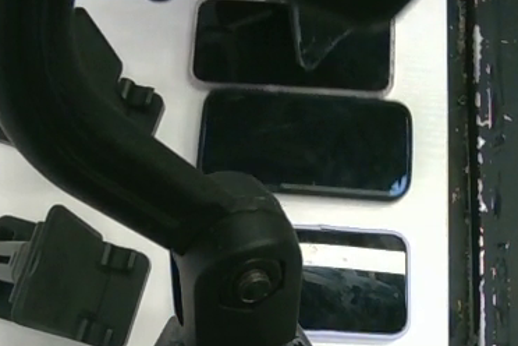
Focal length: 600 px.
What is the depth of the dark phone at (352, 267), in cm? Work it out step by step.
True size ≈ 7.0 cm
Edge pixels: (352, 232), (352, 332)
Size in pixels = 332 - 232 = 100 px
Depth = focal length * true size / size in pixels = 600 * 7.0 / 100 = 42.0 cm
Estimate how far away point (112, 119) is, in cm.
8.2
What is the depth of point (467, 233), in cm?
42.5
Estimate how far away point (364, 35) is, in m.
0.448
